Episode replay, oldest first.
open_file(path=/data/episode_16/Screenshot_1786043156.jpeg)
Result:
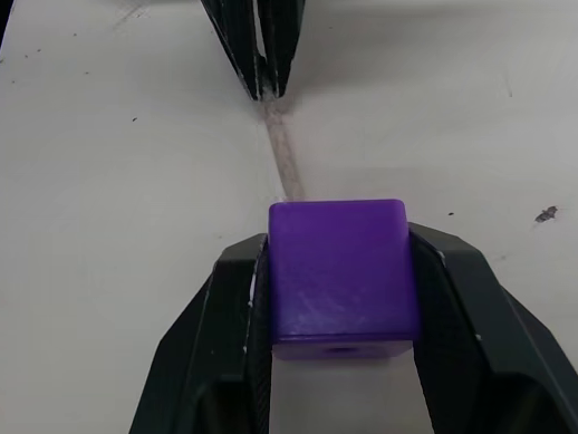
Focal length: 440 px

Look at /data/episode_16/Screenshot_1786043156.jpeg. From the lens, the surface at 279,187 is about 123 mm away.
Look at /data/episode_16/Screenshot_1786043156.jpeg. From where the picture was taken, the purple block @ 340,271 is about 83 mm away.
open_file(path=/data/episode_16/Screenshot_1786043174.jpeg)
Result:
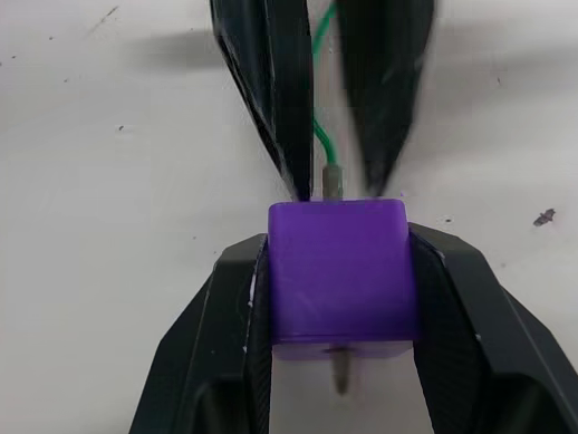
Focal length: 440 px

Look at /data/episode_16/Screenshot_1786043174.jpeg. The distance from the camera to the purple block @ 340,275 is 83 mm.
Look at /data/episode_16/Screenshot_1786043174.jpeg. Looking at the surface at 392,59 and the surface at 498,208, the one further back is the surface at 498,208.
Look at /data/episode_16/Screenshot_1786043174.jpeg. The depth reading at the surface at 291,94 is 87 mm.
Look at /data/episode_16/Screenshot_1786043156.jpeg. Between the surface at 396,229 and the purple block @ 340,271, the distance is 14 mm.
